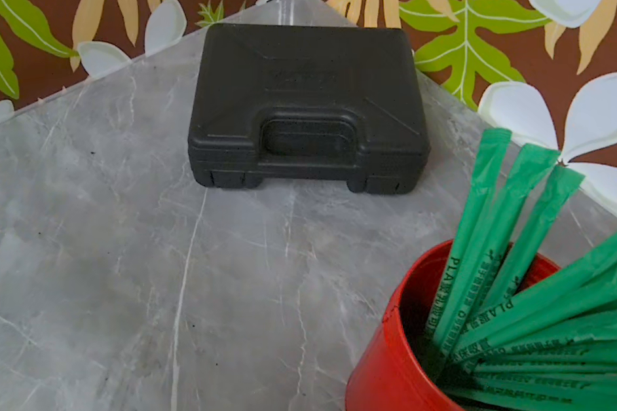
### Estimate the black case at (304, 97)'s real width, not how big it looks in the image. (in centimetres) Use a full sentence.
Side to side, the width of the black case at (304, 97) is about 22.4 centimeters.

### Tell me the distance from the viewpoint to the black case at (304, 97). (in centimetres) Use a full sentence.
The distance from the camera to the black case at (304, 97) comes out to 43.9 centimeters.

